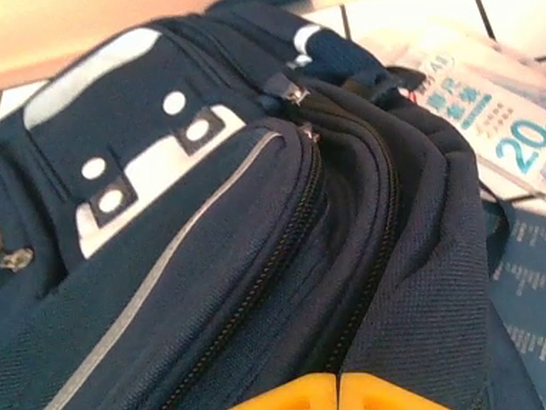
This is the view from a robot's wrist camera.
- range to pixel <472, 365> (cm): 18
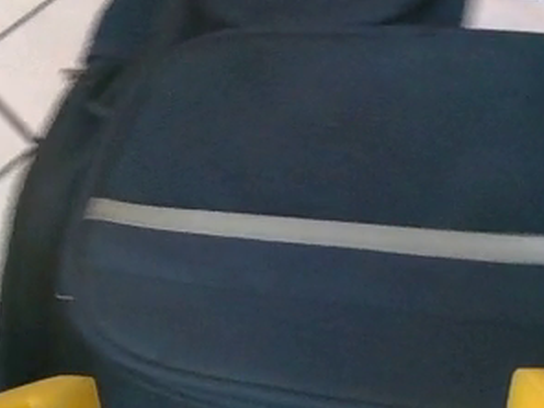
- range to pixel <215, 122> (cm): 29
